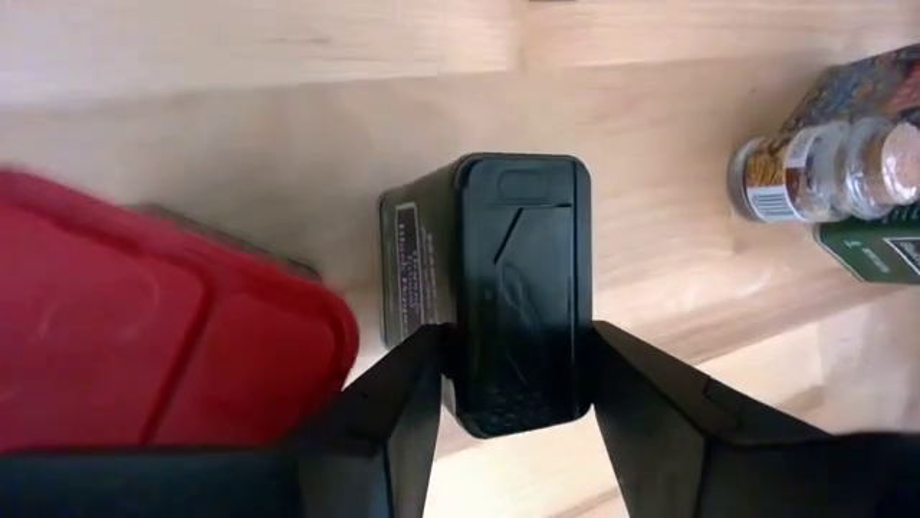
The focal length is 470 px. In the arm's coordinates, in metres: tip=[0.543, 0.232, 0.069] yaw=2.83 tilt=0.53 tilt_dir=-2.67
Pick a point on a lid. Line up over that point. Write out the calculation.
Lid: at (177, 346)
Spot straight below the gripper: (507, 338)
Offset right in the picture ≈ -0.065 m
Offset up in the picture ≈ 0.004 m
Picture right, in the arm's axes = (cos(yaw), sin(yaw)) = (cos(2.83), sin(2.83)) = (-0.952, 0.307)
Picture up, in the arm's axes = (-sin(yaw), cos(yaw)) = (-0.307, -0.952)
Move = offset right × picture right + offset up × picture up = -0.065 × (-0.952, 0.307) + 0.004 × (-0.307, -0.952) = (0.061, -0.024) m
Target = tip + move = (0.543, 0.232) + (0.061, -0.024) = (0.604, 0.208) m
Distance to move = √(0.061² + (-0.024)²) = 0.066 m
Already lined up (within 0.02 m)? 0.066 ≥ 0.02, so no
